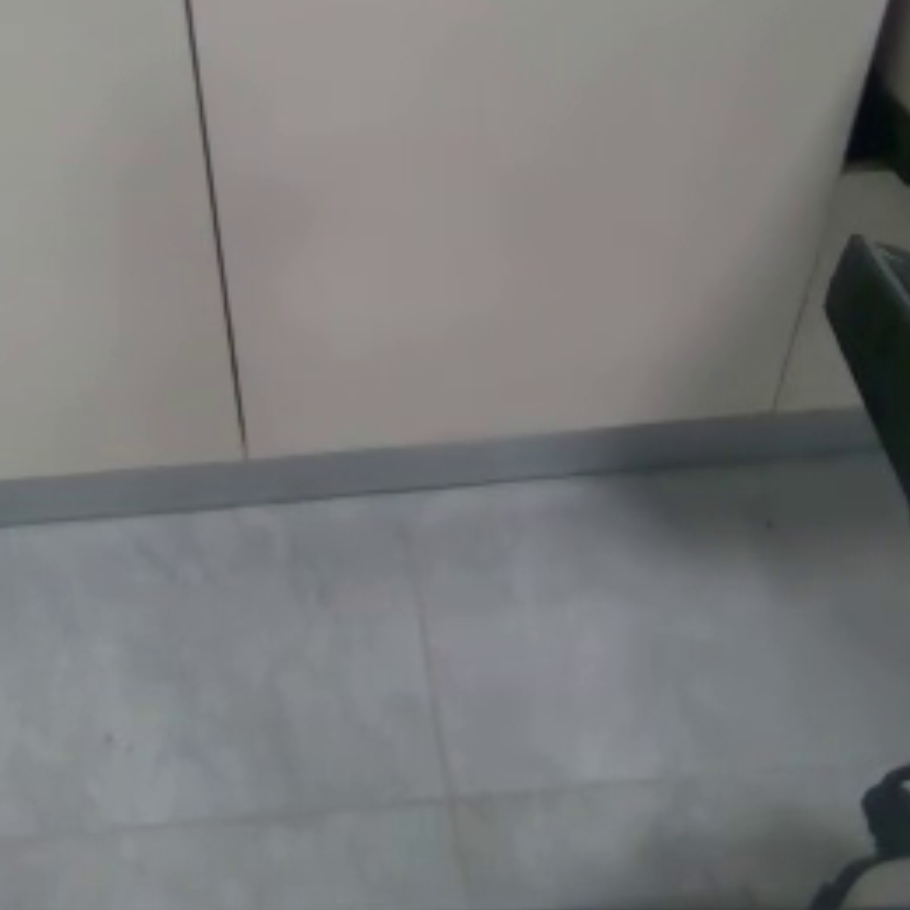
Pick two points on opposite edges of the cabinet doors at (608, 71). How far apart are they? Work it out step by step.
Physical span ≈ 40.6 cm
Endpoints: (201, 71), (862, 71)
Span in the image = 862 - 201 = 661 px
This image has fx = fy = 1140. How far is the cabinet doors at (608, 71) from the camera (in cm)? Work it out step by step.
Depth = focal length × physical span / span in the image = 1140 × 40.6 / 661 = 70.0 cm
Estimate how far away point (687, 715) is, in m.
0.808
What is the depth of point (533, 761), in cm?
78.7
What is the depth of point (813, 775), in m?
0.769
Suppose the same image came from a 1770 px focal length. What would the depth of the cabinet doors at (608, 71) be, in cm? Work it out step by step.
Depth = focal length × physical span / span in the image = 1770 × 40.6 / 661 = 108.7 cm
